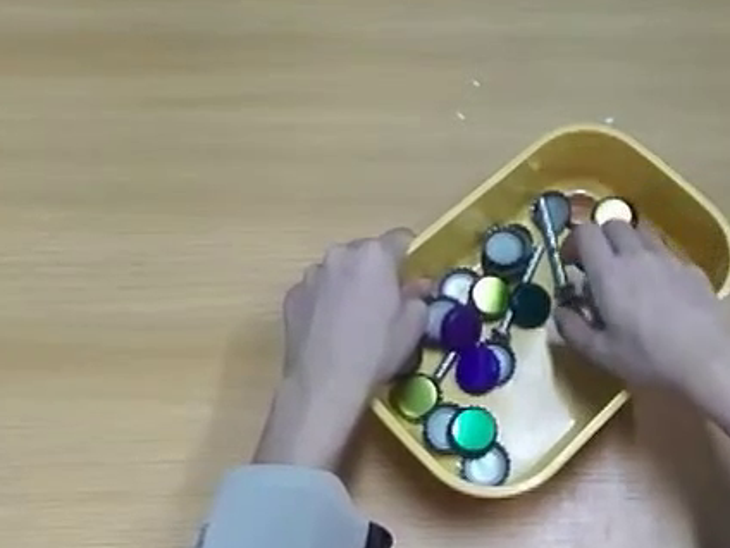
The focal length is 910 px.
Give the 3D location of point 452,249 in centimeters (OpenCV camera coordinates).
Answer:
(6.0, -1.6, 62.4)

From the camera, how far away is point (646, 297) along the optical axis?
49.7 cm

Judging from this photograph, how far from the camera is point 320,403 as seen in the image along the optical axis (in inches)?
19.83

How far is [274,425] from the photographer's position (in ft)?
1.695

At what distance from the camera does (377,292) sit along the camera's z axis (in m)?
0.539

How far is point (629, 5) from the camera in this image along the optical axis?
28.18 inches

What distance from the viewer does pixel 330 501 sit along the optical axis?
483 millimetres

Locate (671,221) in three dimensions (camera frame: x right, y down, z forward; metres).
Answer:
(0.208, -0.034, 0.596)

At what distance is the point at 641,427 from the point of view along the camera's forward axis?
1.880 ft

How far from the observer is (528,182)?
0.622 meters

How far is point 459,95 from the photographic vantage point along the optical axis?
0.702m
